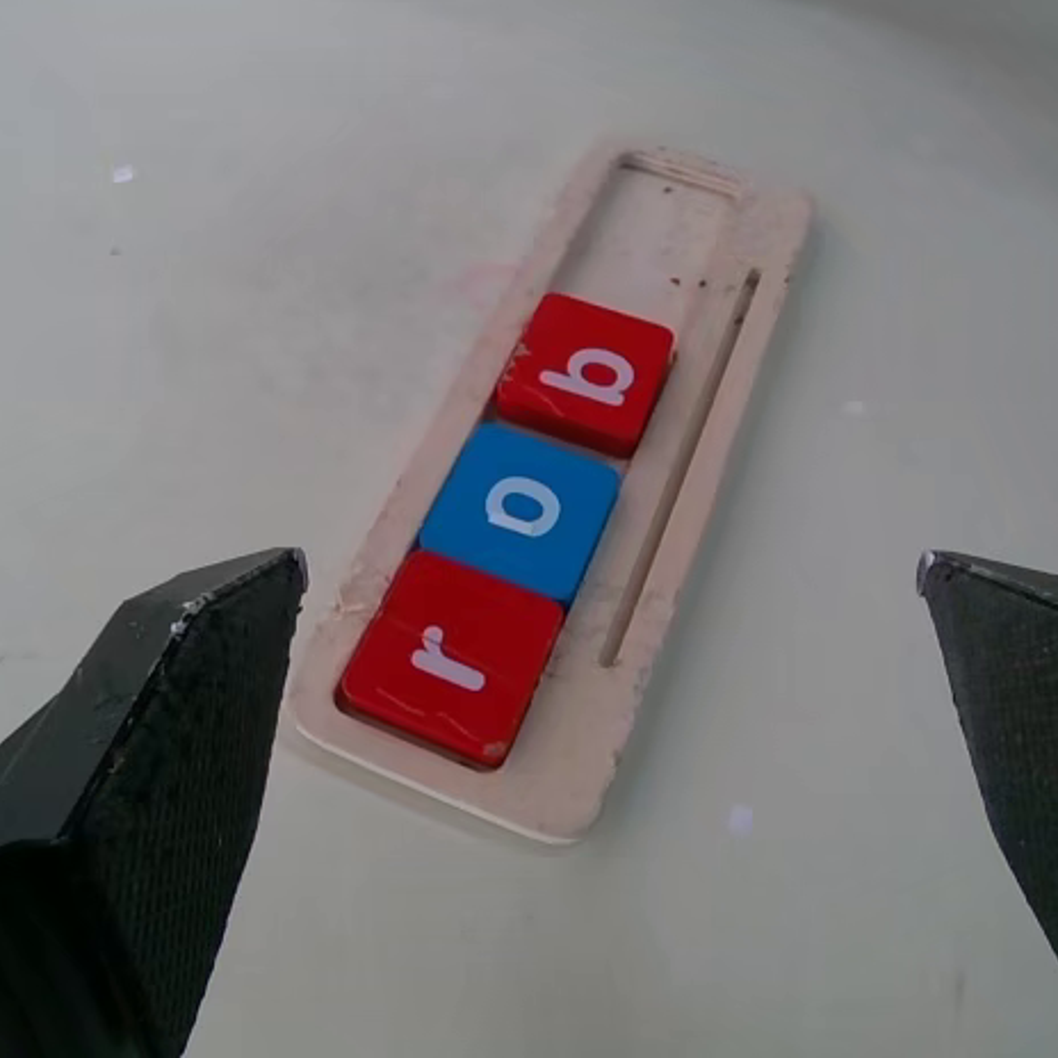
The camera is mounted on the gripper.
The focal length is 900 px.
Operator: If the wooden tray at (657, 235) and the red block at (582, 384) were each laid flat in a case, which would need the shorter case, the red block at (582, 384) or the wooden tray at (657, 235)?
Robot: the red block
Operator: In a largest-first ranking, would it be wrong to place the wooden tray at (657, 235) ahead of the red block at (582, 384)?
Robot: no
